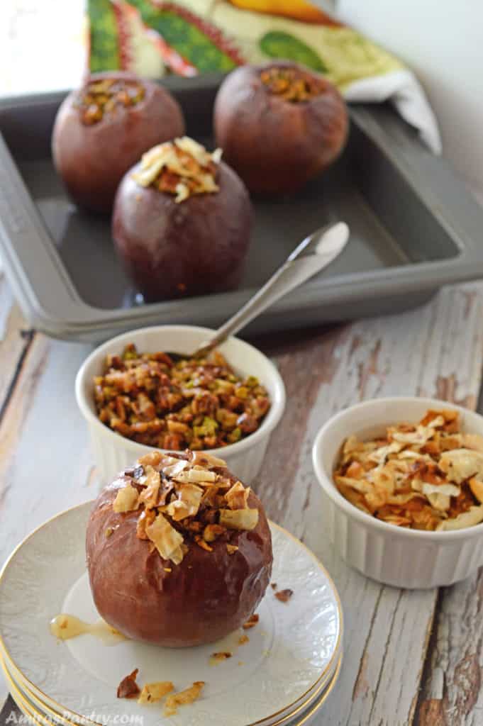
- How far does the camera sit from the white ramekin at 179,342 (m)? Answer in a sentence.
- I'd estimate 0.701 metres.
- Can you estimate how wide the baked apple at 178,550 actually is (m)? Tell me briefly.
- About 0.070 metres, judging by the image.
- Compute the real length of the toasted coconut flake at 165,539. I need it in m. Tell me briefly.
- around 0.018 metres
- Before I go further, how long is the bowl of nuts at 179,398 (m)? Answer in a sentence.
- I make the bowl of nuts at 179,398 about 0.090 metres.
